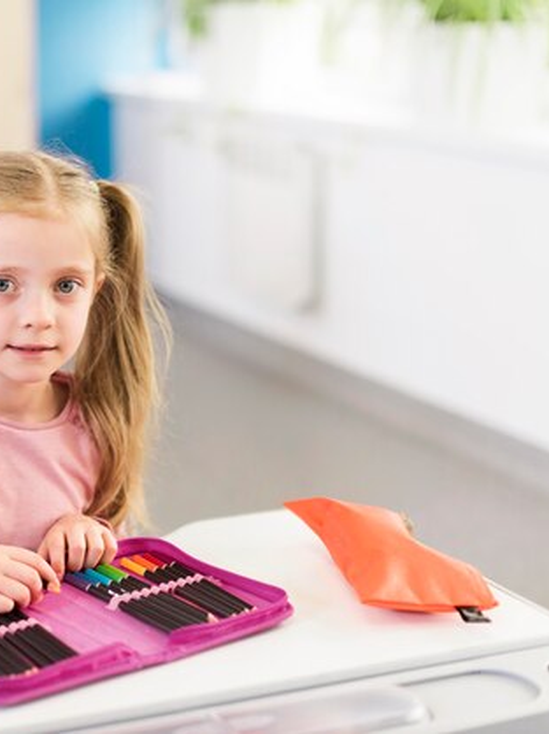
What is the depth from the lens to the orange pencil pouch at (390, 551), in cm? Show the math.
Edges: (305, 498), (482, 622)
Actual span across the line of sight ≈ 18.9 cm
Span in pixels = √((482 - 305)² + (622 - 498)²) = 216 px
Focal length ≈ 1550 px
Depth = focal length × actual span / span in pixels = 1550 × 18.9 / 216 = 135.6 cm
